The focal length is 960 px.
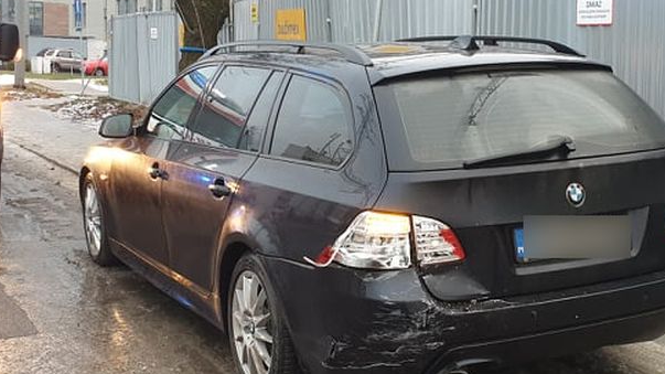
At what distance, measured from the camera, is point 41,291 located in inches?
254

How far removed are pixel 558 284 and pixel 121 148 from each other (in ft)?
11.5

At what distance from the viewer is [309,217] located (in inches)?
153

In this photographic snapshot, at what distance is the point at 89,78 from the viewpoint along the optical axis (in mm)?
37011

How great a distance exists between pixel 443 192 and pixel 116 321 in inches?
112

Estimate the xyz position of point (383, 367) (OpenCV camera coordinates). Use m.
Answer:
(0.20, 0.69, 3.67)

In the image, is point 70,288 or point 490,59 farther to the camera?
point 70,288

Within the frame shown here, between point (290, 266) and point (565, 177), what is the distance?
1.18 metres

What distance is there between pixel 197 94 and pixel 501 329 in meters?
2.64

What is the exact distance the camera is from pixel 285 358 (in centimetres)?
415

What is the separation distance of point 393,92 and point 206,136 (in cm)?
153

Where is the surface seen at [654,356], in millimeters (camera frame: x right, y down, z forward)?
(1657, 874, 4826)

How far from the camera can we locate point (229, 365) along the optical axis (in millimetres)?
4972

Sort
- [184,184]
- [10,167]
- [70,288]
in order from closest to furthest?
[184,184] → [70,288] → [10,167]

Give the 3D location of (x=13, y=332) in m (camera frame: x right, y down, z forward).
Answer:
(-1.78, 0.82, 5.52)

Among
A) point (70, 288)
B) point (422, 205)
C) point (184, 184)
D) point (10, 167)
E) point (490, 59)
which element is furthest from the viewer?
point (10, 167)

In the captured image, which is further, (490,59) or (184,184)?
(184,184)

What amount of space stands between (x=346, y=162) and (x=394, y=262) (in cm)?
51

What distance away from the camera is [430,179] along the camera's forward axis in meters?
3.65

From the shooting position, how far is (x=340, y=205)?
3754 mm

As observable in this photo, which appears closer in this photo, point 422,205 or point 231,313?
point 422,205

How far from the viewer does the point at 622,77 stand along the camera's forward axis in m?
7.65

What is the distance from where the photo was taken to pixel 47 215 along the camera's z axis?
9.36 meters
